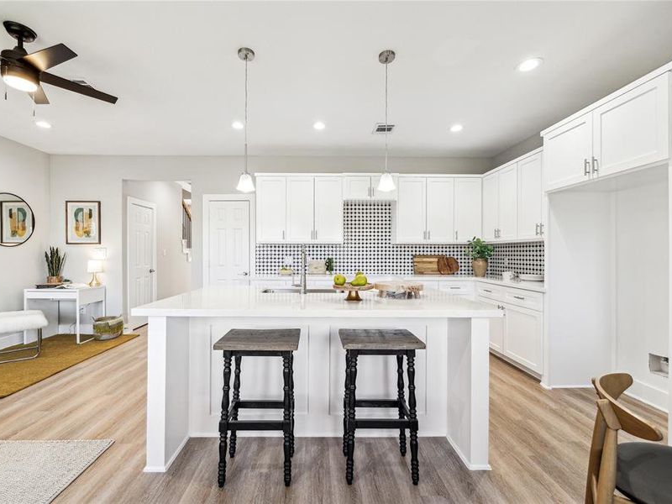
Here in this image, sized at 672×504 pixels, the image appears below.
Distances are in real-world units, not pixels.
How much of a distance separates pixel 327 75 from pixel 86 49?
1.77 meters

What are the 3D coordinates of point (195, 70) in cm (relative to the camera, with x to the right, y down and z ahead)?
(-114, -146, 269)

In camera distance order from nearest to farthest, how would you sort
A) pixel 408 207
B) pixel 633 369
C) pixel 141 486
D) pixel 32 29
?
pixel 141 486, pixel 32 29, pixel 633 369, pixel 408 207

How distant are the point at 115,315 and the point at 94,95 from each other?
12.0ft

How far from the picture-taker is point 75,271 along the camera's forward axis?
5.04 metres

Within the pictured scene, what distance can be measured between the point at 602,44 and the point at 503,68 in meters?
0.62

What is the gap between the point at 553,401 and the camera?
296 centimetres

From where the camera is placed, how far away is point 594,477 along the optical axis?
1.17 m

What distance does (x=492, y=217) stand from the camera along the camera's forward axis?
180 inches

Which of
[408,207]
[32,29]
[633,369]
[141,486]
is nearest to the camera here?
[141,486]

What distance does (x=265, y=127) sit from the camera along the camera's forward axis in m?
3.93

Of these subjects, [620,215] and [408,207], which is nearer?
[620,215]

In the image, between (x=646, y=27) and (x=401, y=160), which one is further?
(x=401, y=160)

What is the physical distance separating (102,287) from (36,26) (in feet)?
12.4

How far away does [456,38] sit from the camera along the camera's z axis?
2.32 m

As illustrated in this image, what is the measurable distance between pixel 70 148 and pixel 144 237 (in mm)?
1707

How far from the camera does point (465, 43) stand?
238 centimetres

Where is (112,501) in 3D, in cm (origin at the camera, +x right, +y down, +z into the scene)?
(-114, 127, 169)

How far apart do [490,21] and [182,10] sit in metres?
1.91

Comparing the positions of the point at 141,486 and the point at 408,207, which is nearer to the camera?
the point at 141,486

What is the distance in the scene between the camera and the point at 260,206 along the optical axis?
15.5 feet

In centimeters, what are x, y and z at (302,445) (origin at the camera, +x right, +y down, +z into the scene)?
(-22, 127, 221)

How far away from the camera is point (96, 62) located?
8.38 feet
